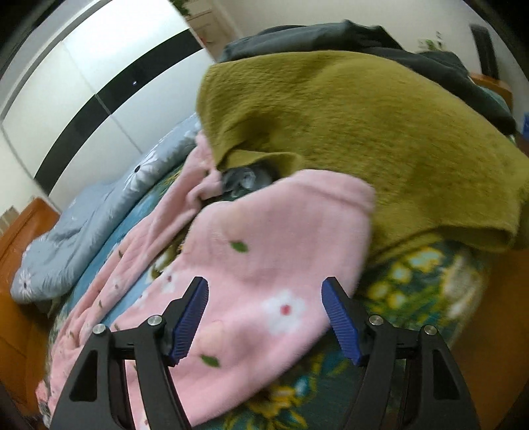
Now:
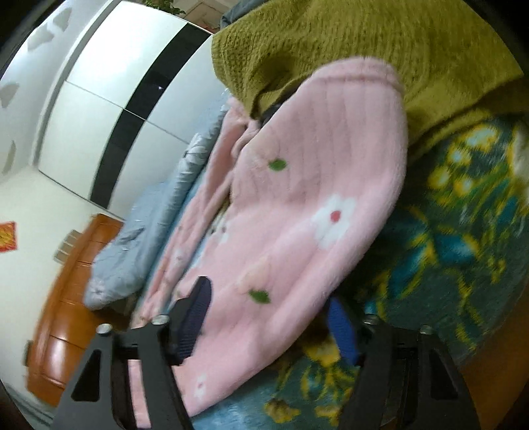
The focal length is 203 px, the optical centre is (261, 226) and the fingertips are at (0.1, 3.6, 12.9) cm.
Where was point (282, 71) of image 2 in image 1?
[262, 133]
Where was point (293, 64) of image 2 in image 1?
[276, 130]
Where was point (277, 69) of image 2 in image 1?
[258, 130]
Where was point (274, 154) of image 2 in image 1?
[238, 235]
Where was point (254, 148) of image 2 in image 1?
[219, 219]
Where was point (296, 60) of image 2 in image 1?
[280, 128]
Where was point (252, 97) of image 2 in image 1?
[224, 148]
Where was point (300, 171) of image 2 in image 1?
[259, 260]
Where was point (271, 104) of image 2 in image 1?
[241, 165]
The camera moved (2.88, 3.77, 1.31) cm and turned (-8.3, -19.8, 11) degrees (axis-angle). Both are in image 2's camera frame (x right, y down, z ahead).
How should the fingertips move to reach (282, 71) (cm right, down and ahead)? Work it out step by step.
Same point in image 1: (262, 133)
Lens distortion: too large to triangulate
Depth ≈ 20.5 cm
Right of the camera ≈ 2.6 cm
Down from the camera ≈ -20.1 cm
From the fingertips = (right, down, depth) - fingertips = (2.6, -20.1, 20.5) - (0.1, 3.6, 12.9) = (2.5, -23.7, 7.6) cm
Would the fingertips close on that exact spot? no
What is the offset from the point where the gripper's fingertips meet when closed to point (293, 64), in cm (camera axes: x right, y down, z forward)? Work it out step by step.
Same point in image 1: (276, 130)
Lens distortion: too large to triangulate
Depth ≈ 18.5 cm
Right of the camera ≈ 3.9 cm
Down from the camera ≈ -19.6 cm
From the fingertips = (right, down, depth) - fingertips = (3.9, -19.6, 18.5) - (0.1, 3.6, 12.9) = (3.8, -23.2, 5.6) cm
Would the fingertips close on that exact spot? no
